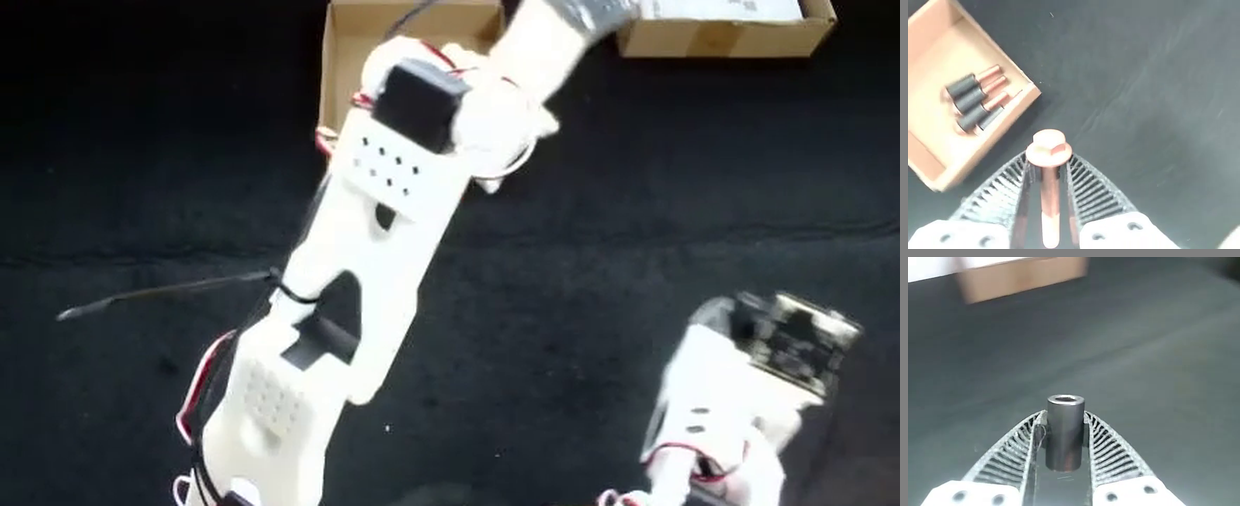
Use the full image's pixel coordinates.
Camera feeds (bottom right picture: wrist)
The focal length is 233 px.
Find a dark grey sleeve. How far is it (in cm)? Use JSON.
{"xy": [1064, 431], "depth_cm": 11.9}
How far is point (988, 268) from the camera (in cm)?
35.3
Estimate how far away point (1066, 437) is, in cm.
12.0
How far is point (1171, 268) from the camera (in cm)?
49.7
